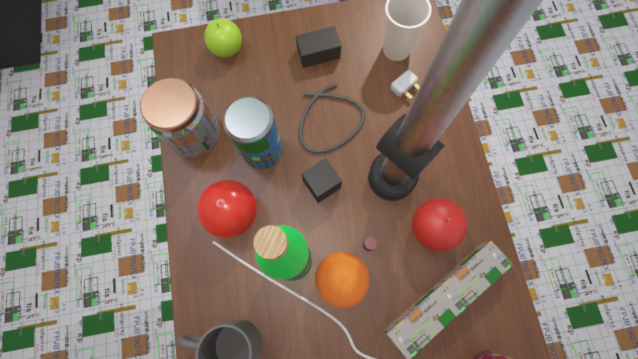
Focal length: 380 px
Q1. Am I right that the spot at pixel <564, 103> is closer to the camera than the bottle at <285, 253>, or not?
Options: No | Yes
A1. No

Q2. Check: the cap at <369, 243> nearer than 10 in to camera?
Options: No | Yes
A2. No

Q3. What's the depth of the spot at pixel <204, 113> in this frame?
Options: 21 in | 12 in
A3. 21 in

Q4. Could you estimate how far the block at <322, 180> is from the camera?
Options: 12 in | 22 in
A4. 22 in

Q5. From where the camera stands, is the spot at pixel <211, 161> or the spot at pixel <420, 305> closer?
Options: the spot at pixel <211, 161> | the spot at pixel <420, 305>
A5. the spot at pixel <420, 305>

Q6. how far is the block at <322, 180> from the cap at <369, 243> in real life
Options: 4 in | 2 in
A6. 4 in

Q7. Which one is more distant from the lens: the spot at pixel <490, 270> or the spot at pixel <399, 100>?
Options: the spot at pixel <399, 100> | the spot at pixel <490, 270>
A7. the spot at pixel <399, 100>

